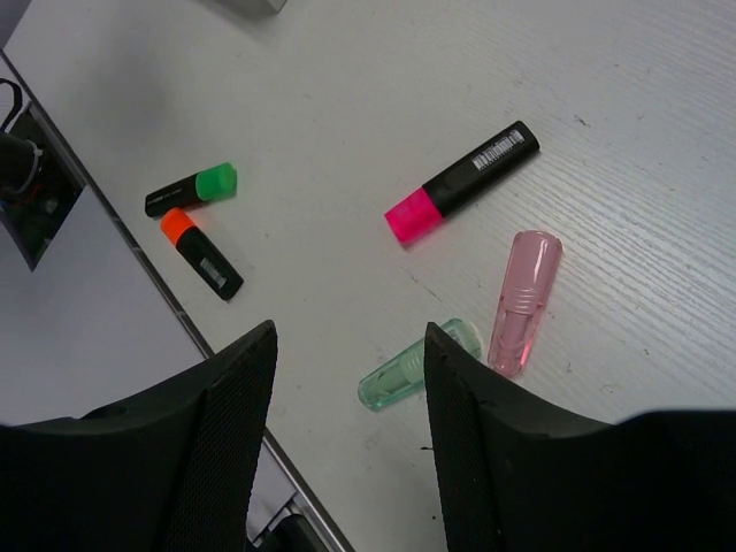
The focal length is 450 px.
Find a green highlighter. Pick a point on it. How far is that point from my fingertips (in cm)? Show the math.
Where the fingertips would meet: pixel (349, 333), depth ≈ 14.9 cm
Green highlighter: pixel (215, 183), depth ≈ 38.2 cm
Forward = object depth - fingertip depth = 38.2 - 14.9 = 23.3 cm
Right of the fingertips ≈ -12.4 cm
Down from the fingertips ≈ -10.1 cm
Total distance = √(forward² + right² + down²) = √(23.3² + (-12.4)² + (-10.1)²) = 28.3 cm
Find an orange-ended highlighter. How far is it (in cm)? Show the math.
Position in the image: (188, 238)
Edge pixels: (190, 263), (212, 243)
Span in the image = √((212 - 190)² + (263 - 243)²) = 30 px
Actual span ≈ 2.5 cm
Depth = focal length · actual span / span in the image = 450 · 2.5 / 30 = 37.5 cm
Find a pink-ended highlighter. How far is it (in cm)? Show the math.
Position in the image: (533, 265)
Edge pixels: (500, 297), (543, 309)
Span in the image = √((543 - 500)² + (309 - 297)²) = 45 px
Actual span ≈ 2.5 cm
Depth = focal length · actual span / span in the image = 450 · 2.5 / 45 = 25.0 cm
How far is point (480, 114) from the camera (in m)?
0.301
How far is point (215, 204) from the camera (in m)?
0.399
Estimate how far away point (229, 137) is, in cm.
40.6
